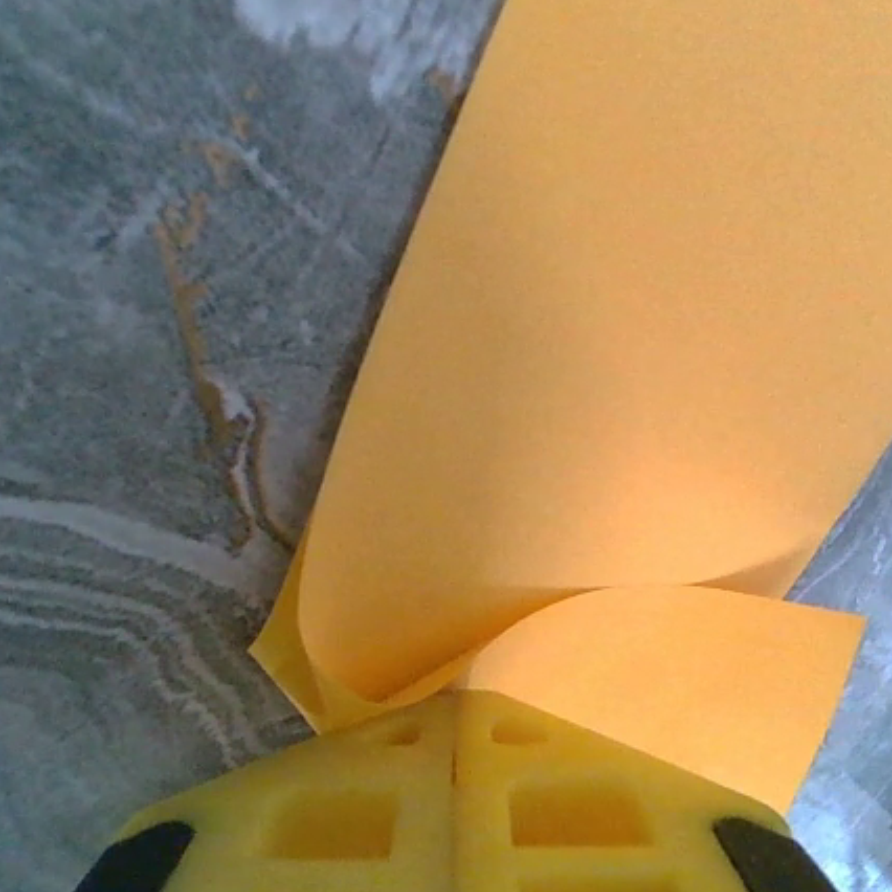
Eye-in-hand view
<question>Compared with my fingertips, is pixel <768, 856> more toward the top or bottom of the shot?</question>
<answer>Pixel <768, 856> is closer to the bottom edge than the fingertips.</answer>
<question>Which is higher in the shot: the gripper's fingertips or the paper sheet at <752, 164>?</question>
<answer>In the shot, the paper sheet at <752, 164> appears higher than the gripper's fingertips.</answer>
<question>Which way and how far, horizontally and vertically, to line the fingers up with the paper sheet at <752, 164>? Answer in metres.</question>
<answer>0.027 meters right and 0.061 meters up, roughly.</answer>
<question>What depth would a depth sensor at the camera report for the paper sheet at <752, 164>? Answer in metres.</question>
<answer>Maybe 0.073 meters.</answer>
